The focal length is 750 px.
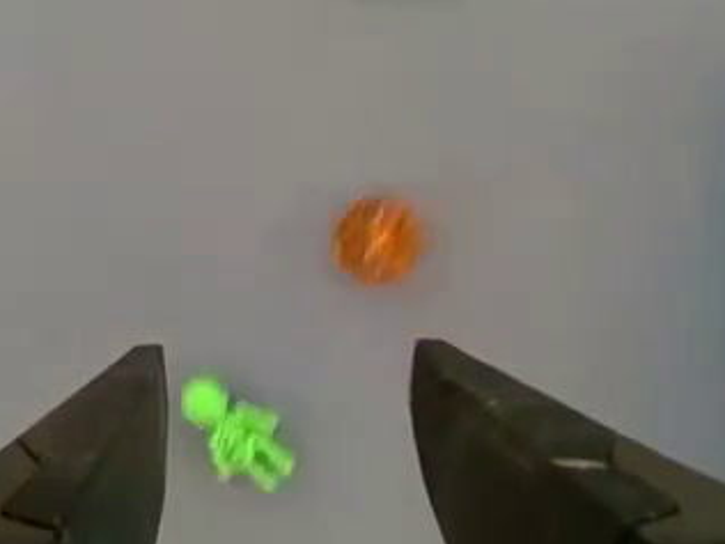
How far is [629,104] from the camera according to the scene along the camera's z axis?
22.9cm

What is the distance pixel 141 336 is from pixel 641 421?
5.76 inches

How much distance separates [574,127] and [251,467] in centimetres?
13.2

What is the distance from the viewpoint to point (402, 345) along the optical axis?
0.215 metres

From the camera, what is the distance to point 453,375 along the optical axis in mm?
99

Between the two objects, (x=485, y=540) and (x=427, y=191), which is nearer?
(x=485, y=540)

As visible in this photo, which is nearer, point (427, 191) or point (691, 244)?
point (427, 191)

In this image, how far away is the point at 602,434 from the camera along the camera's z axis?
0.280 ft

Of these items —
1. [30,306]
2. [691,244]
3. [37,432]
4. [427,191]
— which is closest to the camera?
[37,432]

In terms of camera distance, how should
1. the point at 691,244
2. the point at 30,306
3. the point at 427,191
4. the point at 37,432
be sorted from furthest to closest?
the point at 691,244
the point at 427,191
the point at 30,306
the point at 37,432

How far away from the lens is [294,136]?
20.5 cm

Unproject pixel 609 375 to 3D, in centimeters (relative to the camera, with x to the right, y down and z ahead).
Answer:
(6.9, 3.0, 23.1)

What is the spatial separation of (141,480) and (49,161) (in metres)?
0.129

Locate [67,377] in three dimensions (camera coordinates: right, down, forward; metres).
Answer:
(-0.080, 0.029, 0.192)

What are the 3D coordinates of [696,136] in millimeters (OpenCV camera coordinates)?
(94, -39, 234)

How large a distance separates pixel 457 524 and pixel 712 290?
0.556ft

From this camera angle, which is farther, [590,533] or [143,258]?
[143,258]

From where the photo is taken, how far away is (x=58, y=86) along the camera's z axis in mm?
188

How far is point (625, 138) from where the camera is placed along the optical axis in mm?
229

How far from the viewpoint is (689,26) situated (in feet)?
0.763

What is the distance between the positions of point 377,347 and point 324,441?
3.0 cm

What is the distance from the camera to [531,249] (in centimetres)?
22.3

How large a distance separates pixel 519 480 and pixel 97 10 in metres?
0.167
